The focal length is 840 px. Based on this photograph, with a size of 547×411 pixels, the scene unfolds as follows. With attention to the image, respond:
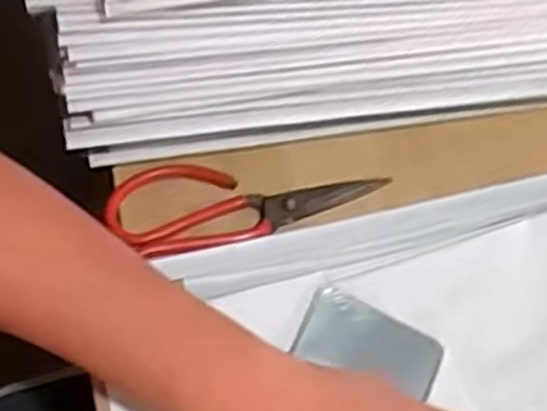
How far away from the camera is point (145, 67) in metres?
0.467

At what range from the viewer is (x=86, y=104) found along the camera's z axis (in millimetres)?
470

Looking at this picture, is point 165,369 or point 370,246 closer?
point 165,369

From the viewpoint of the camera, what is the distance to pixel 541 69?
541 mm

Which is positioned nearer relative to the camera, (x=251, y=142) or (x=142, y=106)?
(x=142, y=106)

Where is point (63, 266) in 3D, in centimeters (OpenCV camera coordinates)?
(-8.5, 2.4, 33.0)

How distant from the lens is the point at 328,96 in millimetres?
510

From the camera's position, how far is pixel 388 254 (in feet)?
1.568

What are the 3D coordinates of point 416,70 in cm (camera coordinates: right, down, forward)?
(8.5, -8.2, 51.6)

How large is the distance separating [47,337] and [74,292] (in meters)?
0.027

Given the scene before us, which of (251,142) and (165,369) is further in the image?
(251,142)

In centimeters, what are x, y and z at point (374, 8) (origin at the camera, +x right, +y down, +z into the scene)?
(5.6, -11.3, 48.3)

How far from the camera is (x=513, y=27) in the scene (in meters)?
0.517

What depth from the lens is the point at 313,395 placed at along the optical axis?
1.208 feet

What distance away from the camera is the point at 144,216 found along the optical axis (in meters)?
0.510

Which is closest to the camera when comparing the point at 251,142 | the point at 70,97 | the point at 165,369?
the point at 165,369

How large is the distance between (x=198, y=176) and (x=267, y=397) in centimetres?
20.2

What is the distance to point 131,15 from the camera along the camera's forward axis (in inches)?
17.37

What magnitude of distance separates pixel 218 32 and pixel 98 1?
0.069 m

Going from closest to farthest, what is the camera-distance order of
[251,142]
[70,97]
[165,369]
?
1. [165,369]
2. [70,97]
3. [251,142]

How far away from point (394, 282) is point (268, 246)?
2.87 inches

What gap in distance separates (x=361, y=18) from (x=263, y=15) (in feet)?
0.194

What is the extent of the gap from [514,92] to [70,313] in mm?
333
